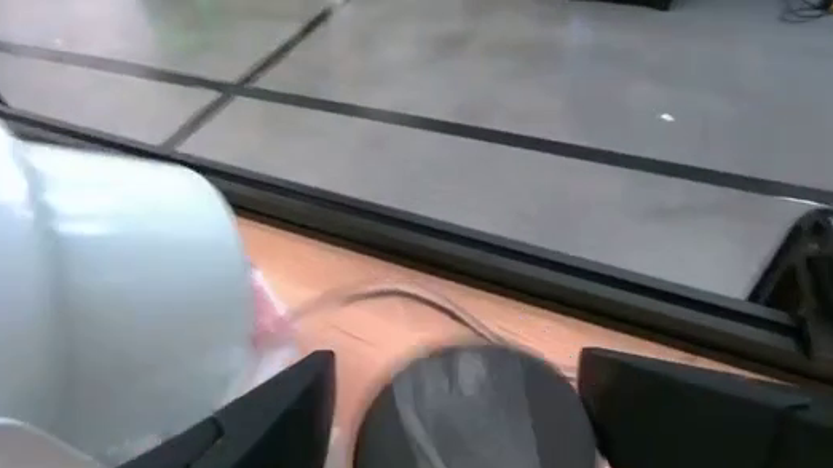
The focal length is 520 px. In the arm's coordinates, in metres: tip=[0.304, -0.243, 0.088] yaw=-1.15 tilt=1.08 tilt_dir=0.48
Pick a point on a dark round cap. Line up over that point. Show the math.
Dark round cap: at (476, 456)
Where the gripper would land: (464, 374)
Error right in the image ≈ 0.001 m
Error up in the image ≈ -0.019 m
Image right, in the arm's axes = (cos(yaw), sin(yaw)) = (cos(-1.15), sin(-1.15)) = (0.408, -0.913)
Image up, in the arm's axes = (-sin(yaw), cos(yaw)) = (0.913, 0.408)
Move = error right * image right + error up * image up = 0.001 * (0.408, -0.913) + (-0.019) * (0.913, 0.408) = (-0.017, -0.009) m
Target = tip + move = (0.304, -0.243) + (-0.017, -0.009) = (0.287, -0.252) m
Distance to move = sqrt((-0.017)^2 + (-0.009)^2) = 0.019 m
Lined up before the move (within 0.02 m)? 0.019 < 0.02, so yes
